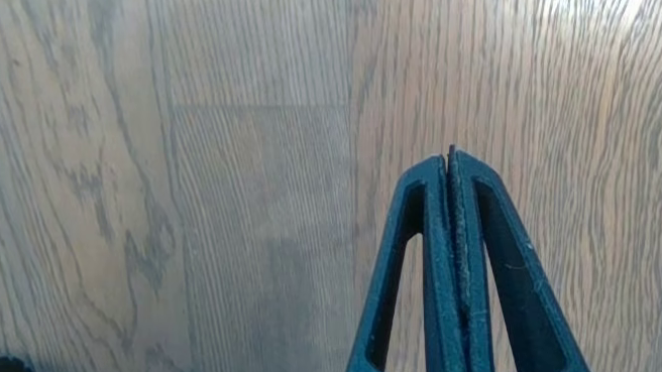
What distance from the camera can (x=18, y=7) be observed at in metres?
0.47

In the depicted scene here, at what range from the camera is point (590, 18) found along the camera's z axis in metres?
0.42

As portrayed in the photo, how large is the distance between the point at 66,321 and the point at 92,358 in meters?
0.04

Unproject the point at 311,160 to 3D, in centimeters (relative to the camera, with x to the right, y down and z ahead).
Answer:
(-1.4, -1.8, 46.6)

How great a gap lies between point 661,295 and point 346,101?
274 millimetres

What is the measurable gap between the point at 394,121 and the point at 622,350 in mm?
247

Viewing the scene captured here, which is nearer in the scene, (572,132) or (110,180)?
(572,132)

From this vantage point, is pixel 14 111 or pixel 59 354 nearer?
pixel 14 111

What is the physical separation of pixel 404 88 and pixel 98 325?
30.0 centimetres

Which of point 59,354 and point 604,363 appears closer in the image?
point 604,363

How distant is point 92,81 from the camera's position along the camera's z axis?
1.553 feet

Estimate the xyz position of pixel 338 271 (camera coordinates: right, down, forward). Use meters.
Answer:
(0.005, 0.064, 0.483)

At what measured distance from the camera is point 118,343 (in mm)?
521

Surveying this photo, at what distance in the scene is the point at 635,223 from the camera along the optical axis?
448 millimetres

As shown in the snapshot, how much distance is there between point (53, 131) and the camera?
48.7 centimetres

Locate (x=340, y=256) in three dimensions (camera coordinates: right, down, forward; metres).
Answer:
(0.007, 0.052, 0.480)

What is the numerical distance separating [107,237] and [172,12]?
0.17 meters

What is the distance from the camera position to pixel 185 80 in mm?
464

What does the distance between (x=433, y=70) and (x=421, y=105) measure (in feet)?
0.08

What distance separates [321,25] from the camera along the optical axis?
0.44 metres

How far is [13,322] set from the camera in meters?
0.53

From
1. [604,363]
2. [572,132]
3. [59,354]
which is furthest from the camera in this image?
[59,354]

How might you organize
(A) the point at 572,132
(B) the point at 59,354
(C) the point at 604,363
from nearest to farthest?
1. (A) the point at 572,132
2. (C) the point at 604,363
3. (B) the point at 59,354
